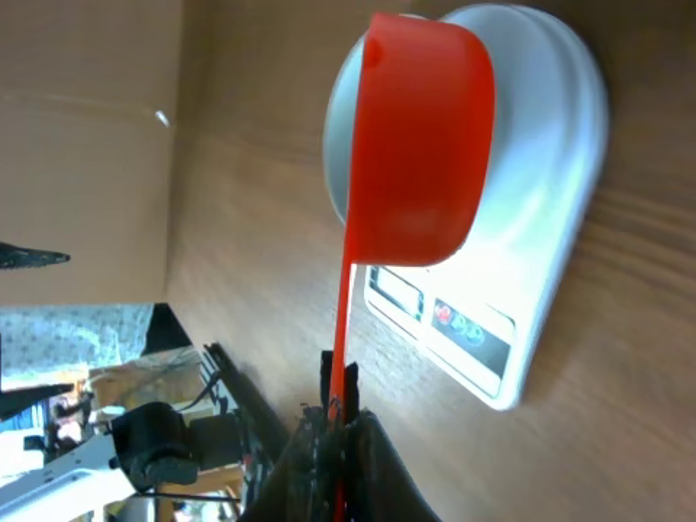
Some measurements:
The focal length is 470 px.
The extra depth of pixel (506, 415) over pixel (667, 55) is 8 cm.
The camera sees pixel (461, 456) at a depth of 33 cm.
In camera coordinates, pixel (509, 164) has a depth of 24 cm.
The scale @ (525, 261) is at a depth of 25 cm.
